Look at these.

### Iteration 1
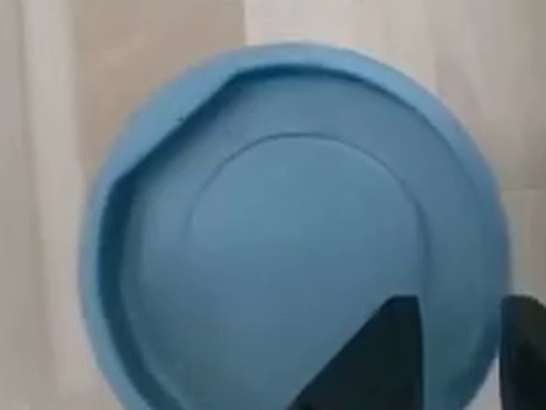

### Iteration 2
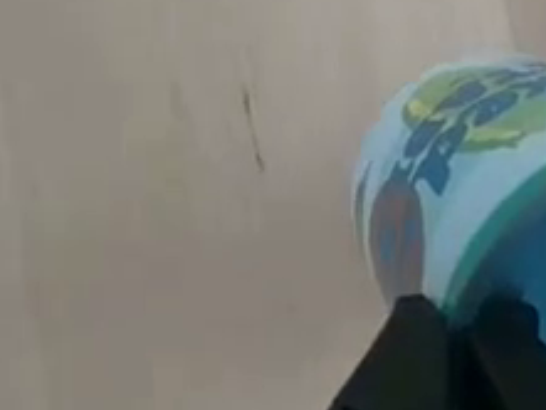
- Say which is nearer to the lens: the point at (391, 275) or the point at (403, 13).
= point at (391, 275)
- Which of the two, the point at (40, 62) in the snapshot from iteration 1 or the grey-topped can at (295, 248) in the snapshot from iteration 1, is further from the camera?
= point at (40, 62) in the snapshot from iteration 1
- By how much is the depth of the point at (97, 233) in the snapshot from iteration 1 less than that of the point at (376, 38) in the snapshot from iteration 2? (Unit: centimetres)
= 8.9
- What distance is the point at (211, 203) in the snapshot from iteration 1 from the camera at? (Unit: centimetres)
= 12.8
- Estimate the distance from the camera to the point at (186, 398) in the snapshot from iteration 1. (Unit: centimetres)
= 12.8
